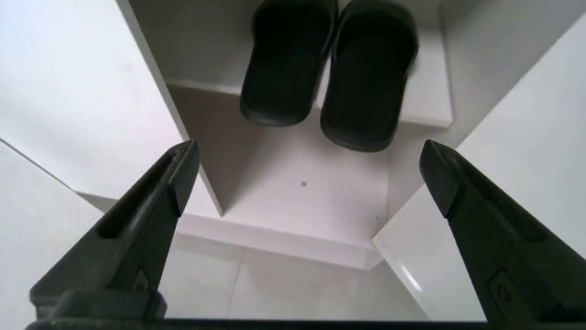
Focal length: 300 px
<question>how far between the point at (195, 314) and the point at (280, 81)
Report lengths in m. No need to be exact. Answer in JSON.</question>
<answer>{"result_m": 0.46}</answer>
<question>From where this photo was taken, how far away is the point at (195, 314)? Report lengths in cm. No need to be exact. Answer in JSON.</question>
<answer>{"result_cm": 54}</answer>
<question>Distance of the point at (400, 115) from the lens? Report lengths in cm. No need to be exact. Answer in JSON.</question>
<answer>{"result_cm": 28}</answer>
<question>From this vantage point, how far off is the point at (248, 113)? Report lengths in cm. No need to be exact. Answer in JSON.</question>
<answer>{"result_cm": 28}</answer>
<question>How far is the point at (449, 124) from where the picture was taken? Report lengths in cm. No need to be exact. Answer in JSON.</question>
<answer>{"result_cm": 28}</answer>
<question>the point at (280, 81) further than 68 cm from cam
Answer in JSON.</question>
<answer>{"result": false}</answer>
